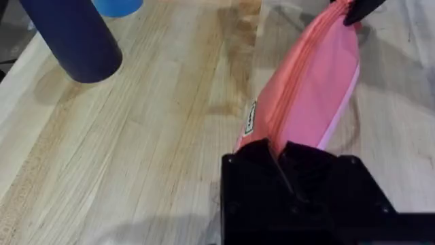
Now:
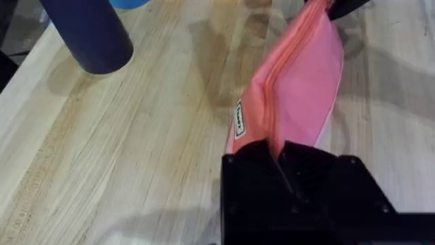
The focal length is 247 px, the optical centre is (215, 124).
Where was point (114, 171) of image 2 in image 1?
[103, 182]
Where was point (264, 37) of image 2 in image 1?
[253, 44]
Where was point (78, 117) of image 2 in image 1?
[66, 127]
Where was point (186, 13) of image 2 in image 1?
[175, 21]
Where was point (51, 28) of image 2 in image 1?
[38, 35]
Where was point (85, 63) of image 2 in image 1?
[73, 72]
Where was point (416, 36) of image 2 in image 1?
[401, 42]
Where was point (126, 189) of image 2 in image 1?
[115, 200]
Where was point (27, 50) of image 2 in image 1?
[14, 58]
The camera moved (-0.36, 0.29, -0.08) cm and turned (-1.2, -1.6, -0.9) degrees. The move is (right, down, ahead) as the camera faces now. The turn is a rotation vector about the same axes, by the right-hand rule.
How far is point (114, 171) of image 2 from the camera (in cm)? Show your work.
Match in image 1: (103, 182)
Lens distortion: small
With the camera's turn undone = (103, 182) rotated by (1.2, 1.6, 0.9) degrees = (111, 174)
Shift in x = 111 - 114 = -3 px, too small to triangulate
Depth ~ 26.7 cm
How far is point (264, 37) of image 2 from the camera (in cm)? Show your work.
Match in image 1: (253, 44)
Lens distortion: small
With the camera's turn undone = (253, 44) rotated by (1.2, 1.6, 0.9) degrees = (262, 39)
Shift in x = 262 - 264 = -2 px, too small to triangulate
Depth ~ 34.8 cm
